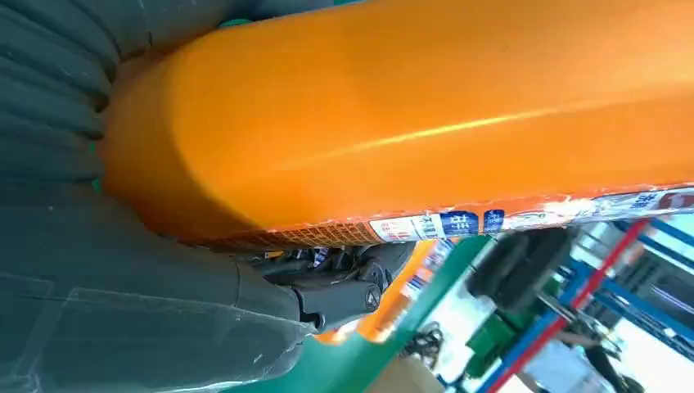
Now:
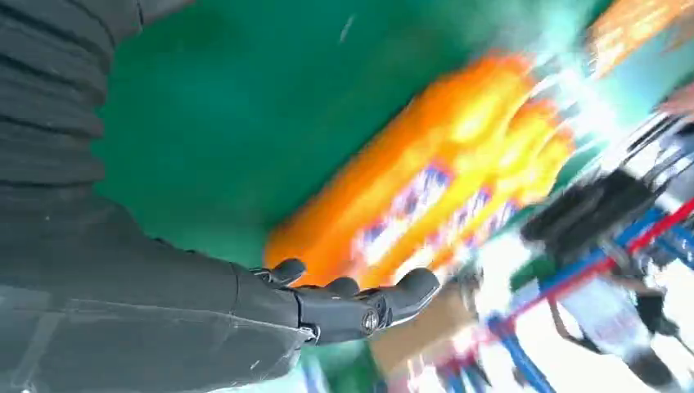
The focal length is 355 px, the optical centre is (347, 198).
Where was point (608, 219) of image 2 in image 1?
[540, 265]
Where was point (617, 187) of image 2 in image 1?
[539, 235]
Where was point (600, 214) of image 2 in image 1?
[532, 261]
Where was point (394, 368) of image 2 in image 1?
out of view
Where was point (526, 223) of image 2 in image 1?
[471, 277]
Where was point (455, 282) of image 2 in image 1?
[417, 348]
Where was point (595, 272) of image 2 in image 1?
[552, 335]
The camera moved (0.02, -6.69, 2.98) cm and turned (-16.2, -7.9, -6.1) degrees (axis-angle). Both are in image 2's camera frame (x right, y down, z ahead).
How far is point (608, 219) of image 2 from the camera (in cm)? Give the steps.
Same point in image 1: (540, 265)
Lens distortion: small
Without the rotation = (540, 265) rotated by (16.2, 7.9, 6.1) degrees = (600, 189)
Disparity in y = 189 - 219 = -30 px
Pixels from centre = 189 - 198 = -9 px
Depth = (focal length * move down - pixels from centre * move ahead) / disparity = (355 * (-6.69) - (-9) * 2.98) / (-30) = (-2374.95 - (-26.82)) / (-30) = -2348.13 / (-30) = 78.3 cm
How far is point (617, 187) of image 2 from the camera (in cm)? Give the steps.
Same point in image 1: (539, 235)
Lens distortion: small
Without the rotation = (539, 235) rotated by (16.2, 7.9, 6.1) degrees = (608, 158)
Disparity in y = 158 - 187 = -29 px
Pixels from centre = 158 - 198 = -40 px
Depth = (focal length * move down - pixels from centre * move ahead) / disparity = (355 * (-6.69) - (-40) * 2.98) / (-29) = (-2374.95 - (-119.2)) / (-29) = -2255.75 / (-29) = 77.8 cm
